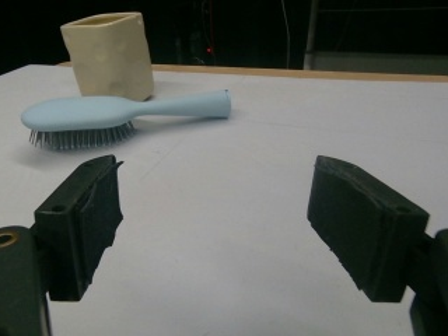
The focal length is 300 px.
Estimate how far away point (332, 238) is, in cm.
9.2
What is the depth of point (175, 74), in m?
0.506
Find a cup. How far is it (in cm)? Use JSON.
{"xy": [104, 39], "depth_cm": 33.7}
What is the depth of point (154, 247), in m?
0.201
